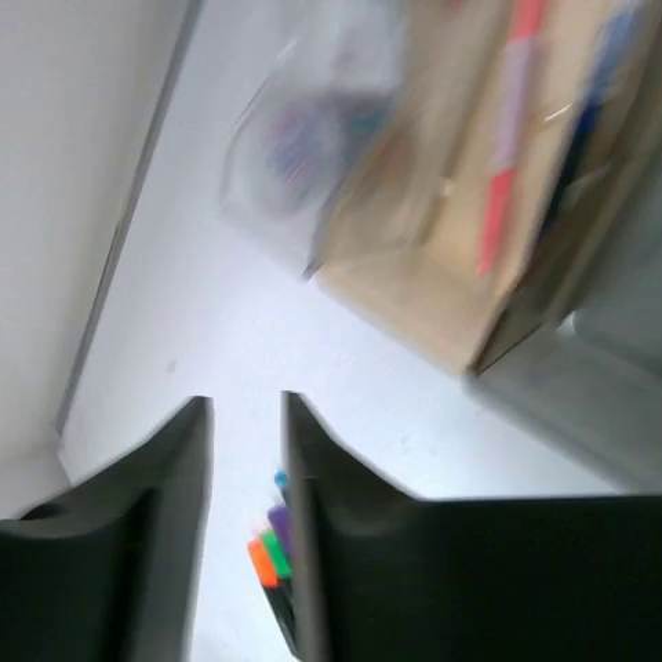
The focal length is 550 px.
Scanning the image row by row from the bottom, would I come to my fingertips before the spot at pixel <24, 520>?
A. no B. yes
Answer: A
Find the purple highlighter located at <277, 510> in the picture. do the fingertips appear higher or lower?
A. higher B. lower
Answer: A
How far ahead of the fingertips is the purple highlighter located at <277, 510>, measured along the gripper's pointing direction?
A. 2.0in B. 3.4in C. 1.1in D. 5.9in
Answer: B
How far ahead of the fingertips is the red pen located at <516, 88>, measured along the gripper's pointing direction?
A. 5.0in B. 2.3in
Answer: A
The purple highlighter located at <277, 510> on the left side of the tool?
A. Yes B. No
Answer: B
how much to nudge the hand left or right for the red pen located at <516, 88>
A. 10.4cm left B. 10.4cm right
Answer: B
